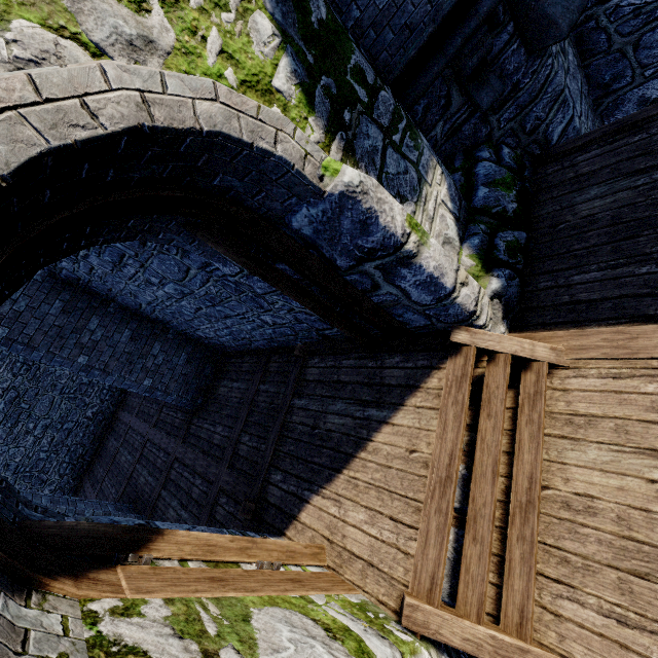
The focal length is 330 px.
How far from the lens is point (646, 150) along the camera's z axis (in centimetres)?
366

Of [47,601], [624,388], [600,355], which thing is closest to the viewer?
[47,601]

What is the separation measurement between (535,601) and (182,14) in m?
4.81

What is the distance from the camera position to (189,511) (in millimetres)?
7168

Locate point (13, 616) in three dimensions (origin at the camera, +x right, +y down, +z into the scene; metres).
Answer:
(-1.38, 1.26, 1.44)

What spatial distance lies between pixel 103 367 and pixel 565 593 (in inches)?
358

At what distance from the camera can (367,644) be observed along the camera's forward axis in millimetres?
2314

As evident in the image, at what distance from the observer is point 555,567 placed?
2.68 metres

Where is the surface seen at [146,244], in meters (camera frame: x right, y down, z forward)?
(-2.52, -1.17, 4.54)

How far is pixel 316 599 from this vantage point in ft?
8.97

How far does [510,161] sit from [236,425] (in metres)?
6.89

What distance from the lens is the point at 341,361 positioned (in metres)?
4.91

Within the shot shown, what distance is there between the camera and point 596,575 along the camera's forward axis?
8.20ft

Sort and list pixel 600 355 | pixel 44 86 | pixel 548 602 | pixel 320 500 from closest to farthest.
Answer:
pixel 44 86 < pixel 548 602 < pixel 600 355 < pixel 320 500

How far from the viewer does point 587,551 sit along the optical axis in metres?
2.59

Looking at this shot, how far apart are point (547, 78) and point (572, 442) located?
4.69 meters

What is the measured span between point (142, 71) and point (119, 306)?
795 centimetres

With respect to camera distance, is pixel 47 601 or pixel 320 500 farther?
pixel 320 500

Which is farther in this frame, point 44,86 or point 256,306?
point 256,306

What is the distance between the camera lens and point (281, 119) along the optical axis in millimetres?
2131

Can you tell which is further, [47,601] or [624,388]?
[624,388]

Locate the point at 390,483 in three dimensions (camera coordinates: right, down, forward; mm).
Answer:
(644, 1628, 3461)

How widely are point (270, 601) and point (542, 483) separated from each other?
8.24 feet
